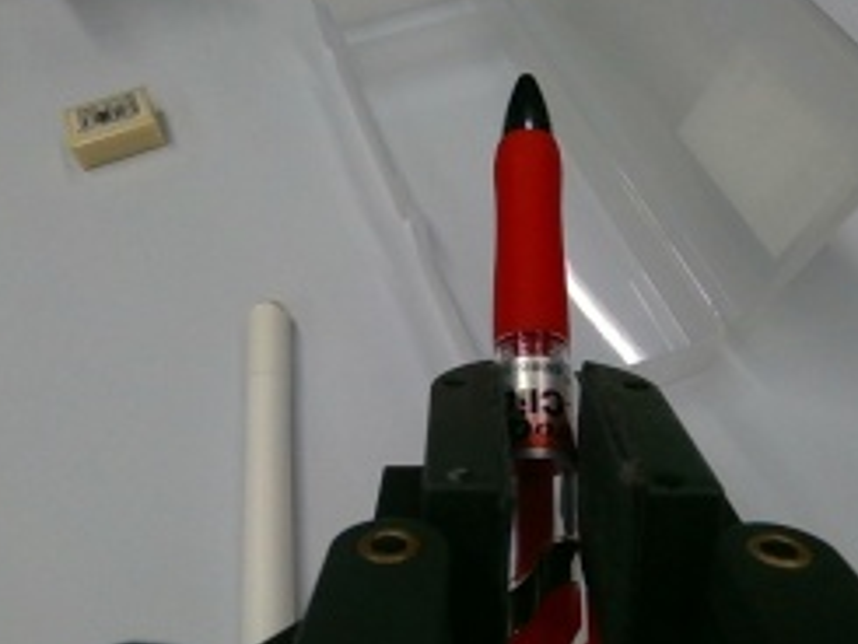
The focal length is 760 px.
Of the printed eraser and the white stick, the camera is farther from the printed eraser.
For the printed eraser, the width is 2.3 cm.
Physically, the printed eraser is about 3.4 cm in length.
